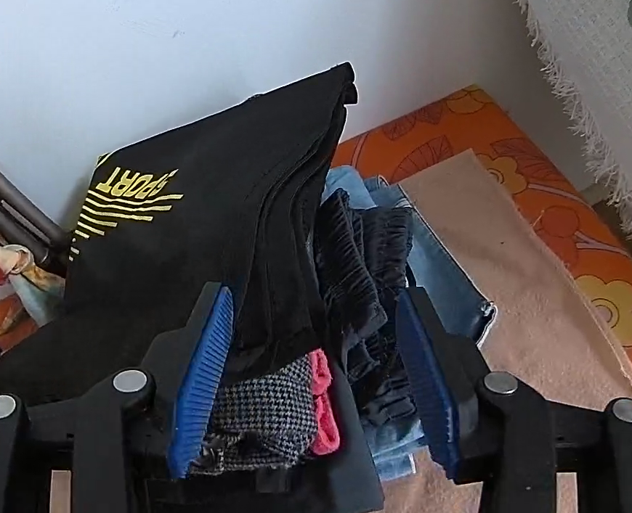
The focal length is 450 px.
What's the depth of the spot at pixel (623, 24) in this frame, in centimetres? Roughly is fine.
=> In camera coordinates, the spot at pixel (623, 24) has a depth of 22 cm.
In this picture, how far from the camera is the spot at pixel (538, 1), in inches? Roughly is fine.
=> The camera is separated from the spot at pixel (538, 1) by 11 in.
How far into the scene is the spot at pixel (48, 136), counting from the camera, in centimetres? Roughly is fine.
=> The z-distance from the camera to the spot at pixel (48, 136) is 36 cm.
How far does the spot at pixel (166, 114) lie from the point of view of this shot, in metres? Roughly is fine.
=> The camera is separated from the spot at pixel (166, 114) by 0.38 m.
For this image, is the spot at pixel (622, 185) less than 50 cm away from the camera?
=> Yes.
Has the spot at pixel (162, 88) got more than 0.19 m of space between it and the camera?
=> Yes.
